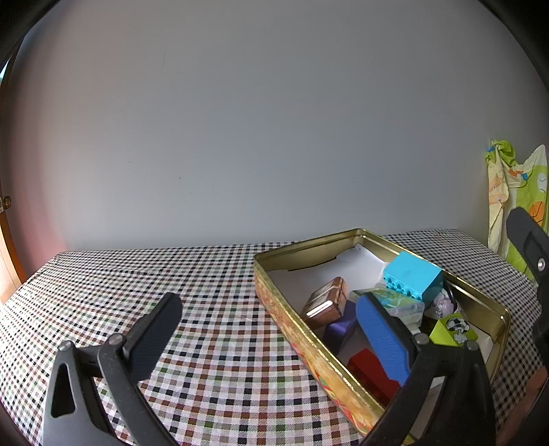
How much distance separates the camera from point column 284, row 233? Give it in inches.
roughly 16.9 inches

distance point column 136, row 271 and point column 433, row 284
Give it in inches.
roughly 17.2 inches

How far does the camera sit from point column 136, row 271? Give it in inches.
roughly 12.7 inches

Of the two, point column 119, row 90 and point column 433, row 284, which is closest to the camera?
point column 433, row 284

Let me know the depth of point column 357, row 392. Give it in inches.
roughly 3.9 inches

please estimate depth for point column 140, row 272
Give it in inches.
roughly 12.4 inches

Along the viewing direction, how far away is point column 406, row 138? Give it in inches.
roughly 14.0 inches

Calculate the distance from point column 284, row 233 to point column 357, row 392. Give it in inches.
roughly 13.7 inches

